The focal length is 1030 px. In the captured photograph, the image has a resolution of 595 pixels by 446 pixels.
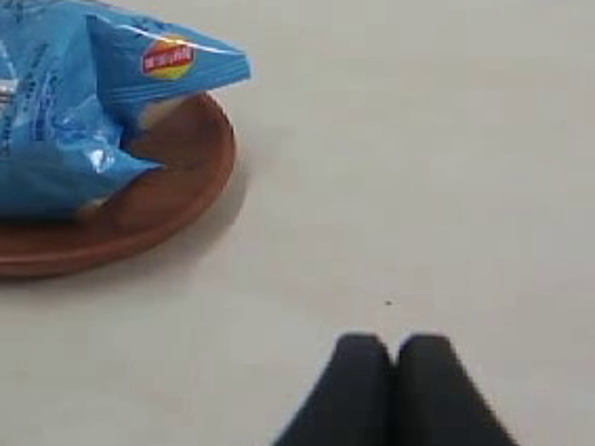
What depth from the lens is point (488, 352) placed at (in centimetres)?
38.2

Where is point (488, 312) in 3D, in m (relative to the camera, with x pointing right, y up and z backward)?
(0.074, -0.034, -0.399)

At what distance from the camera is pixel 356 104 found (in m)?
0.51

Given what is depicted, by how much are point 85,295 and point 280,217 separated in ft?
0.29

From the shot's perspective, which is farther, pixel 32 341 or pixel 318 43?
pixel 318 43

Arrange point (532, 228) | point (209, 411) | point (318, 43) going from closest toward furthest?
point (209, 411) → point (532, 228) → point (318, 43)

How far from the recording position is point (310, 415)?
0.10 metres

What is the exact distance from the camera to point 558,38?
22.79 inches

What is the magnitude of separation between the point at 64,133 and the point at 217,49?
0.07m

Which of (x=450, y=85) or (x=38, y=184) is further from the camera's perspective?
(x=450, y=85)

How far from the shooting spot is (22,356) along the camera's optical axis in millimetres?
366

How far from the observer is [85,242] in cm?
40.2

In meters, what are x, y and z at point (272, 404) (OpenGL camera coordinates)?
(-0.008, -0.061, -0.356)

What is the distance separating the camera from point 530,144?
49.2 centimetres

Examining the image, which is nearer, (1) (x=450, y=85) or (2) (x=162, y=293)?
(2) (x=162, y=293)

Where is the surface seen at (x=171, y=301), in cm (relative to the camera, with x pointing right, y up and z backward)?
(-4.6, -2.9, -39.1)

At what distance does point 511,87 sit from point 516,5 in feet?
0.33

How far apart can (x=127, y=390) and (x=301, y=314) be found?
0.07 m

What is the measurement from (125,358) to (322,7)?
11.21 inches

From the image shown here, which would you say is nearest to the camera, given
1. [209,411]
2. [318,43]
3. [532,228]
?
[209,411]

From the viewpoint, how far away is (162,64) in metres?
0.42

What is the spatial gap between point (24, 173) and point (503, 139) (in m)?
0.23

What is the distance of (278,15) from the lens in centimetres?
57.1
